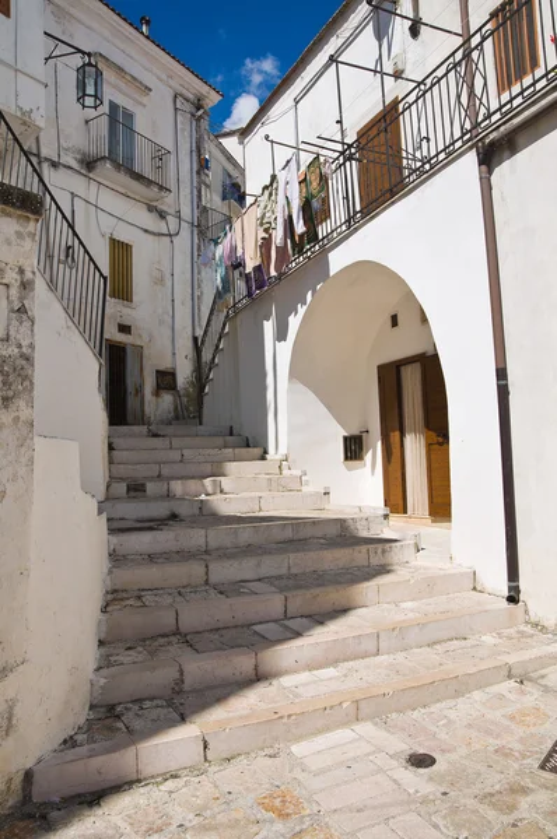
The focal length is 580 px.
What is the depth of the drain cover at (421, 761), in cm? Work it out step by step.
Edges: (406, 760), (436, 761)
Physical size ≈ 16.4 cm
Size in the image = sqrt((436 - 406)^2 + (761 - 760)^2) = 30 px
Depth = focal length * physical size / size in the image = 580 * 16.4 / 30 = 317.1 cm
